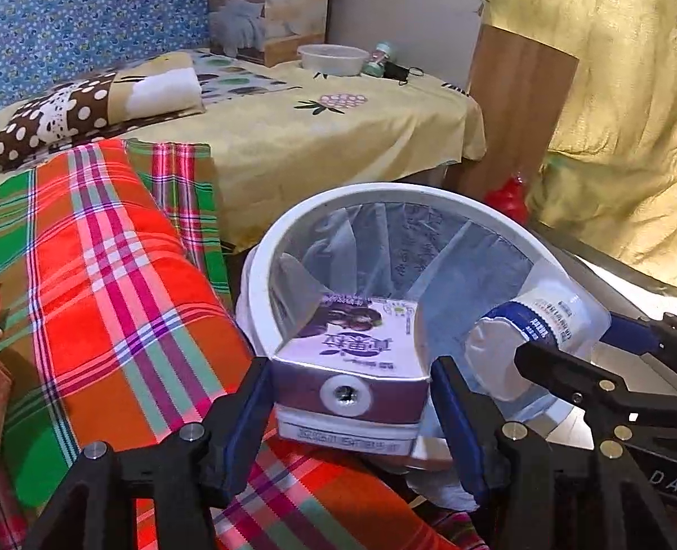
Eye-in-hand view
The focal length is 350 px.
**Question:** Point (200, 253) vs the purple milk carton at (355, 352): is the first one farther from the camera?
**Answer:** Yes.

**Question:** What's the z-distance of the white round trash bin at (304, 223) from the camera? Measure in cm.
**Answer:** I'd estimate 26 cm.

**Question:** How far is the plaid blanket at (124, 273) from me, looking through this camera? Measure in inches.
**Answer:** I'd estimate 7 in.

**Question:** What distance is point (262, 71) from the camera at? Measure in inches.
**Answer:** 36 in.

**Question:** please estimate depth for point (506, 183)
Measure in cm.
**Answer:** The depth is 91 cm.

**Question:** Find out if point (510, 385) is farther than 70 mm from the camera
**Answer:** Yes.

